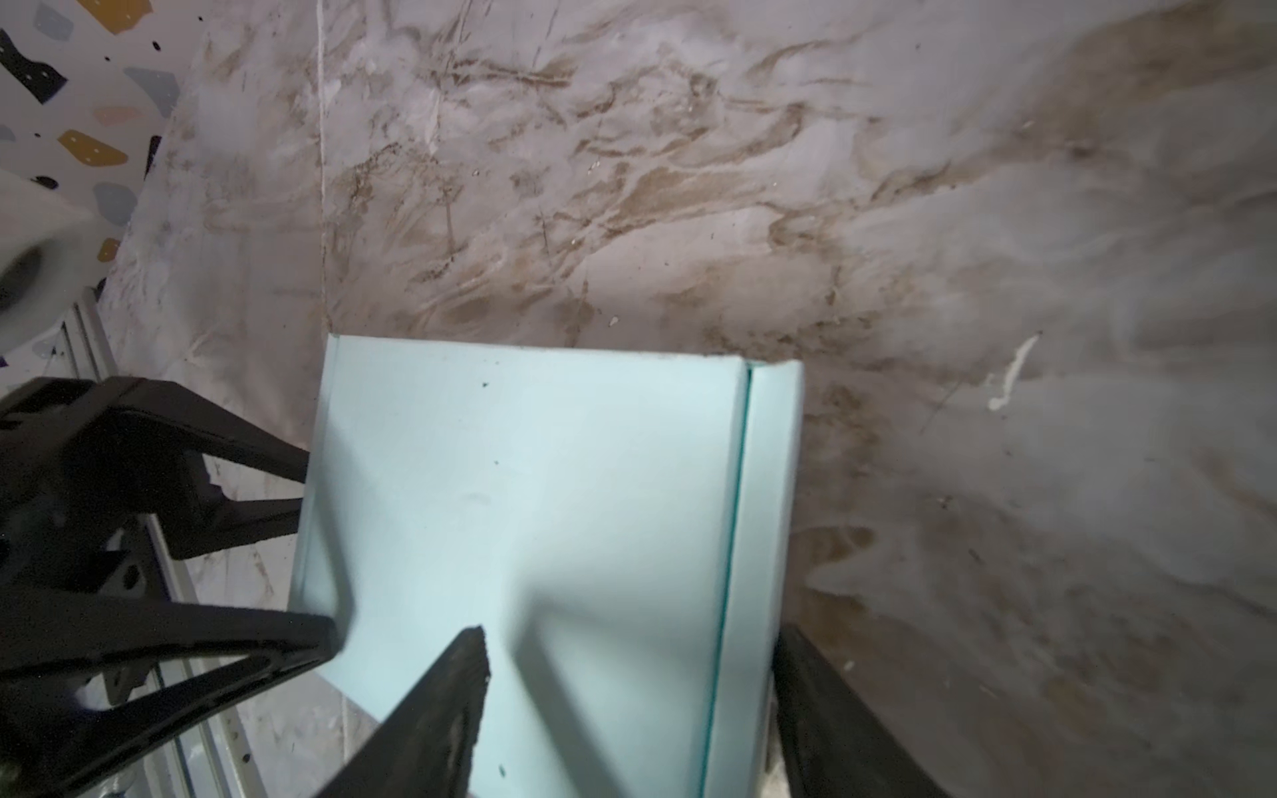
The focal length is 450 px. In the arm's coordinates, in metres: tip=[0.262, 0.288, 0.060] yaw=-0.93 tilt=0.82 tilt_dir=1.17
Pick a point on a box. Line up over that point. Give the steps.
Box: pixel (540, 483)
Going straight down, the gripper lands at: (623, 650)
Gap right in the picture ≈ -0.017 m
Gap up in the picture ≈ 0.033 m
Picture right, in the arm's axes = (cos(yaw), sin(yaw)) = (cos(-0.93), sin(-0.93)) = (0.598, -0.802)
Picture up, in the arm's axes = (-sin(yaw), cos(yaw)) = (0.802, 0.598)
Move = gap right * picture right + gap up * picture up = -0.017 * (0.598, -0.802) + 0.033 * (0.802, 0.598) = (0.016, 0.033) m
Target = tip + move = (0.262, 0.288) + (0.016, 0.033) = (0.278, 0.321) m
Length of the move = sqrt(0.016^2 + 0.033^2) = 0.037 m
Lined up before the move (within 0.02 m)? 0.037 >= 0.02, so no
